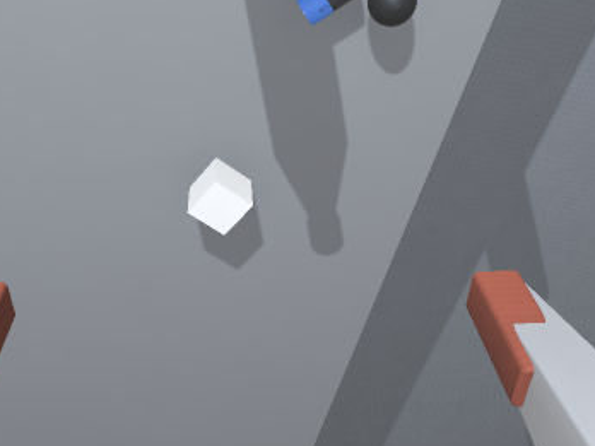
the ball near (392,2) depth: 49 cm
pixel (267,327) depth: 74 cm
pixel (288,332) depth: 75 cm
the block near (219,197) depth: 57 cm
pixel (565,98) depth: 151 cm
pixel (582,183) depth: 167 cm
